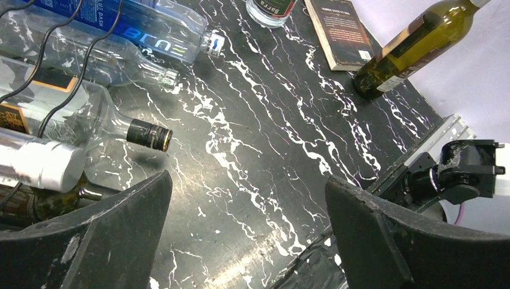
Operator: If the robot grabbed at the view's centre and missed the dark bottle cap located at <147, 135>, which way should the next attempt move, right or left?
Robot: left
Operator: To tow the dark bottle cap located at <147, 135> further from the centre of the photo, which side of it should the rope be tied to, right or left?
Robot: left
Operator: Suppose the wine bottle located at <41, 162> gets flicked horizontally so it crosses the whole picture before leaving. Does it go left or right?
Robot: right
